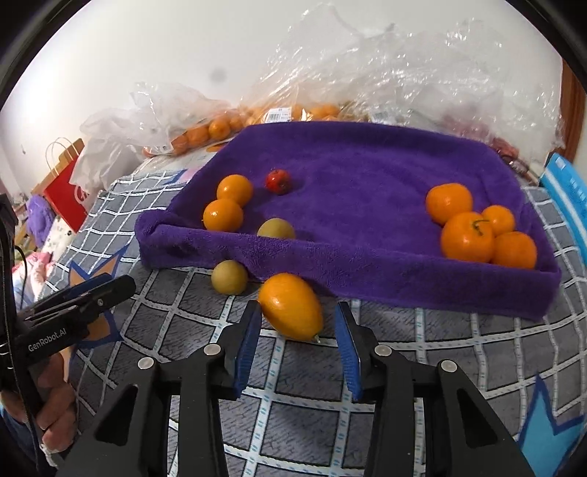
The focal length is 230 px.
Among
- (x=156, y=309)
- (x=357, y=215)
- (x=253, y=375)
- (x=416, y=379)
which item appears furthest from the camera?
(x=357, y=215)

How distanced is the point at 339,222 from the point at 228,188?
99mm

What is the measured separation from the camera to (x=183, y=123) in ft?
0.977

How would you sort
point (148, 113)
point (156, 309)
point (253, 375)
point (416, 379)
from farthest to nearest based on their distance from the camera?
1. point (148, 113)
2. point (156, 309)
3. point (253, 375)
4. point (416, 379)

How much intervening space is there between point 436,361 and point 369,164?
0.204 meters

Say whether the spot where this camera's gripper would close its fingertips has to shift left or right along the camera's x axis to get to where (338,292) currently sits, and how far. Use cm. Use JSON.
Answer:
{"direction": "right", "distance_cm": 2.4}

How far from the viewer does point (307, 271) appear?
132 millimetres

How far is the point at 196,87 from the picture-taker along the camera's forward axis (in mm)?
361

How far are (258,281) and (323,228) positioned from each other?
0.211 feet

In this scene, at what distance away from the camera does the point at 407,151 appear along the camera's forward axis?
0.770ft

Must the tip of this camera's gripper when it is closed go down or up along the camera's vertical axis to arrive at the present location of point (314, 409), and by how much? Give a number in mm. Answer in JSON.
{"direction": "down", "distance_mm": 48}

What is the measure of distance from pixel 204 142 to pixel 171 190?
0.145 m

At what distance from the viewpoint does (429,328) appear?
0.386 feet

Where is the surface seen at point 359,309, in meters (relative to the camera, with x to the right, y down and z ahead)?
(0.038, 0.037, 0.133)

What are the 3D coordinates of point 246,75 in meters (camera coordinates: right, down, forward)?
(-0.100, -0.339, 0.335)

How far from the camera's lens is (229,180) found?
0.189 metres

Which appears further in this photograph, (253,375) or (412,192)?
(412,192)

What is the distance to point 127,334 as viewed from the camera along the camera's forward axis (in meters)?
0.130

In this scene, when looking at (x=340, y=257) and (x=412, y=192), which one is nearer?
(x=340, y=257)

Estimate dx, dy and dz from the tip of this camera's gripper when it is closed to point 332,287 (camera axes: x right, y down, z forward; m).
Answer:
(0.020, -0.014, 0.006)

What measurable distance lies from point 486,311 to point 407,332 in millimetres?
63

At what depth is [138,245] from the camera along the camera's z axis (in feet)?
0.658

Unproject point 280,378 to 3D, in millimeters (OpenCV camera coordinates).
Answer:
(-10, 71, 111)

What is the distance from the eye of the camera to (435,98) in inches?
7.91

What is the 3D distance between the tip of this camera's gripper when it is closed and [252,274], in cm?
4.2

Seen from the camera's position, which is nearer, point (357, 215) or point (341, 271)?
point (341, 271)

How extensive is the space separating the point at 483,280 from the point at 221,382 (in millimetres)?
142
